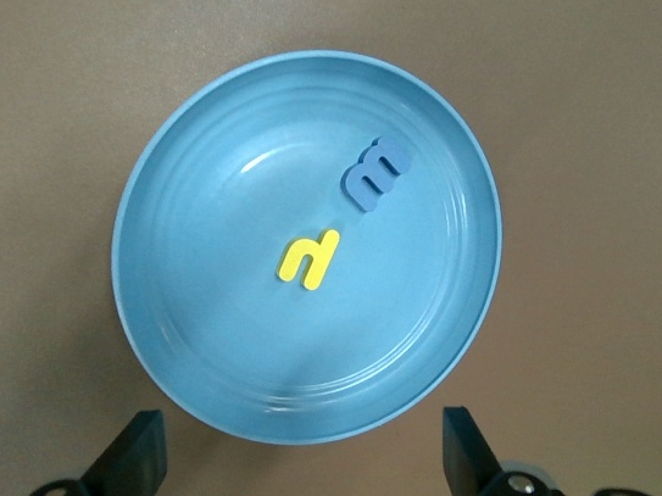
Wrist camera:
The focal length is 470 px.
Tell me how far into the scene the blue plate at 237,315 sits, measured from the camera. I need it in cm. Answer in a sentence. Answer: In this image, the depth of the blue plate at 237,315 is roughly 24.4 centimeters.
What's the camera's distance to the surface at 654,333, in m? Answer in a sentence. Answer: Measured from the camera, the surface at 654,333 is 0.343 meters away.
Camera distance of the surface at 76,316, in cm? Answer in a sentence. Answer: Looking through the camera, the surface at 76,316 is about 22.6 centimeters away.
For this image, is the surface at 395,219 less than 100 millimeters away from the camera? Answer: no
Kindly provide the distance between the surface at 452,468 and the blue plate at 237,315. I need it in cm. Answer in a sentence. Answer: The real-world distance between the surface at 452,468 and the blue plate at 237,315 is approximately 13.9 centimeters.
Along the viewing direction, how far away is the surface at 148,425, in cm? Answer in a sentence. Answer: The surface at 148,425 appears at a camera distance of 13.7 centimeters.
